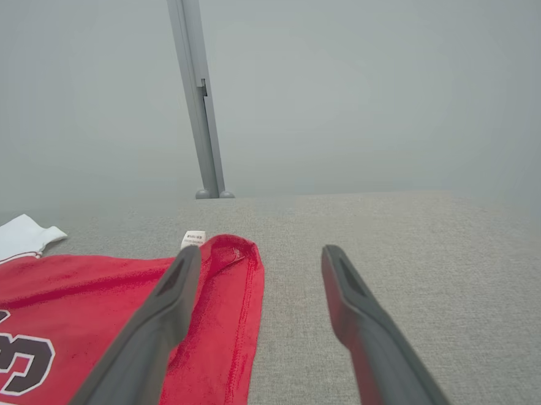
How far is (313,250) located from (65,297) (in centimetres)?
24.8

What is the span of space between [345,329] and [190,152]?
2.382 ft

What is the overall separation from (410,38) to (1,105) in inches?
36.68

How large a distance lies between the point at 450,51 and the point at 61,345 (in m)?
0.77

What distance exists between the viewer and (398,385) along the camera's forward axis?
0.195 ft

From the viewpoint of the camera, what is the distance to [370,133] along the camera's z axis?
2.303ft

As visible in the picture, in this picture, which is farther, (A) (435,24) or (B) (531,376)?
(A) (435,24)

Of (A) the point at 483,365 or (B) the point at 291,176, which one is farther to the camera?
(B) the point at 291,176

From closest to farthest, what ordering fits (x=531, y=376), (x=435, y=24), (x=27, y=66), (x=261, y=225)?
(x=531, y=376) < (x=261, y=225) < (x=435, y=24) < (x=27, y=66)

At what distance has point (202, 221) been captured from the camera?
397 millimetres

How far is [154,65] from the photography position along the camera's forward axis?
2.179ft

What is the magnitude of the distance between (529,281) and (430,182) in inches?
19.83

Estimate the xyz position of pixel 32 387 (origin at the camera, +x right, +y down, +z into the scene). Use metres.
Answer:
(-0.170, 0.132, 0.193)

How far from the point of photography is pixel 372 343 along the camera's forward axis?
0.228ft

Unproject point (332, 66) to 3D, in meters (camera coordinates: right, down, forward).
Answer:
(0.124, -0.276, 0.641)

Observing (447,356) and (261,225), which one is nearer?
(447,356)

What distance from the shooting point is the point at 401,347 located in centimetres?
6.7

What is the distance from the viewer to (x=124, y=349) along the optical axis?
6.2 centimetres

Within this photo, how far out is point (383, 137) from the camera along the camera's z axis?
2.313ft

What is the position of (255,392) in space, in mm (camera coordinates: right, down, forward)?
(-10, 127, 192)

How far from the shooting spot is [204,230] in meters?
0.37

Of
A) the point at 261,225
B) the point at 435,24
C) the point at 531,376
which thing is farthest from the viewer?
the point at 435,24

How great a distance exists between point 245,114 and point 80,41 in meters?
0.38
